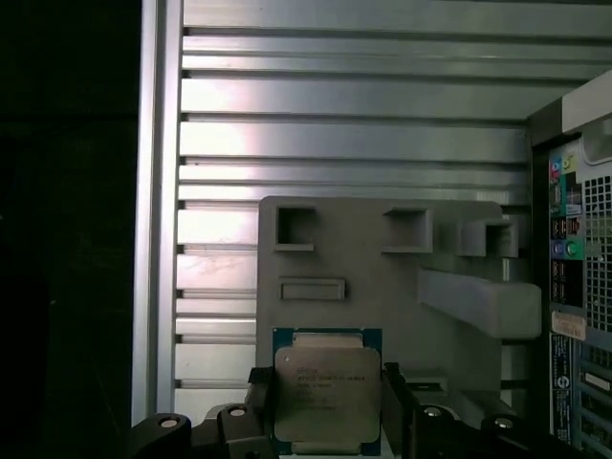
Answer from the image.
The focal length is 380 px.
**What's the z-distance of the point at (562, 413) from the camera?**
12.7 in.

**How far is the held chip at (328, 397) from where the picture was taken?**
5.9 in.

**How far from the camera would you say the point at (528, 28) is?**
13.8 in.

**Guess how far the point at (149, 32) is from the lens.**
13.6 in.

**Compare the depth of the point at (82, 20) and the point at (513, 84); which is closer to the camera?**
The point at (513, 84).

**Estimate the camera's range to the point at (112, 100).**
46.3 in.

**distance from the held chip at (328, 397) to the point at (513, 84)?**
13.4 in.

